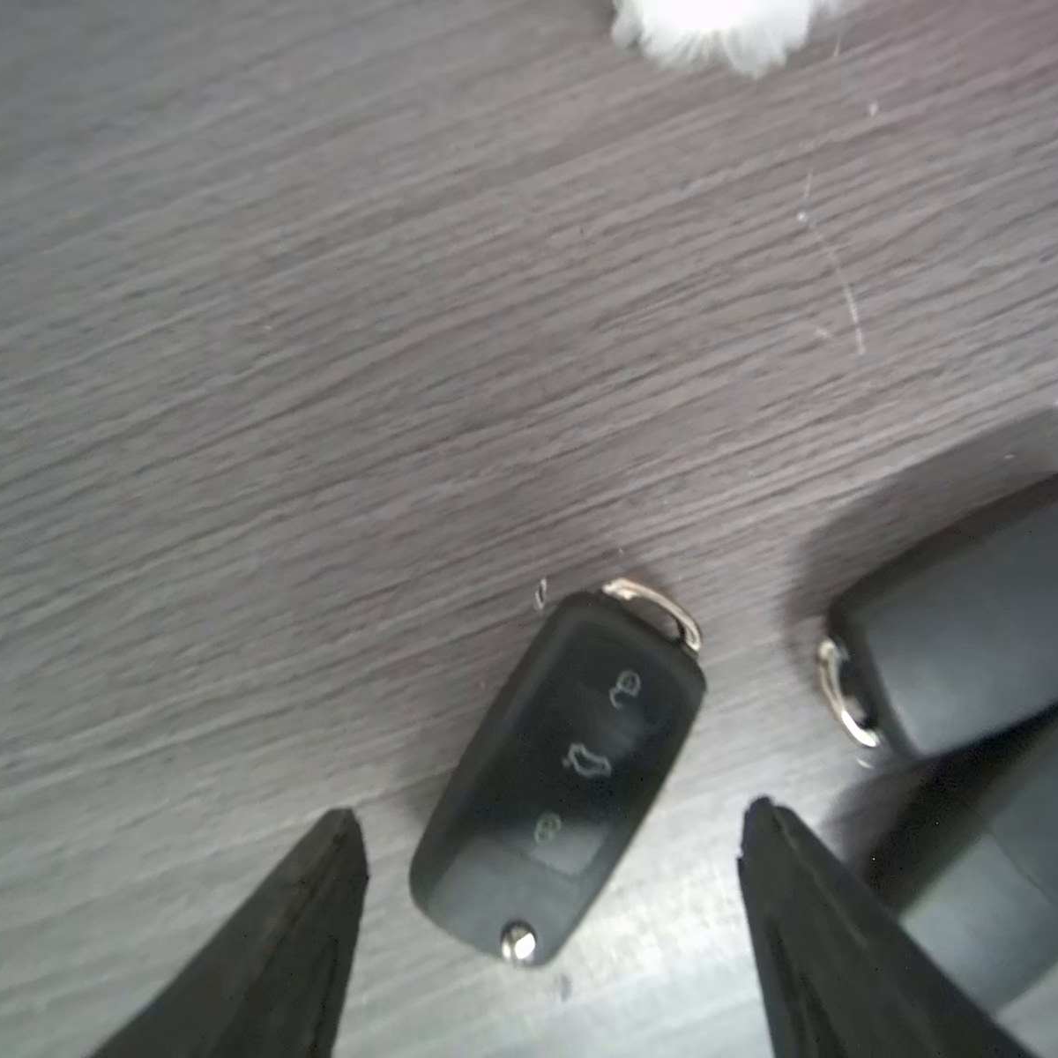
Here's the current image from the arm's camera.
Would the black car key go between two walls 10 millimetres apart?
No

What's the distance to the worktop from the camera position, in mm? Answer in a sentence.
That's 113 millimetres.

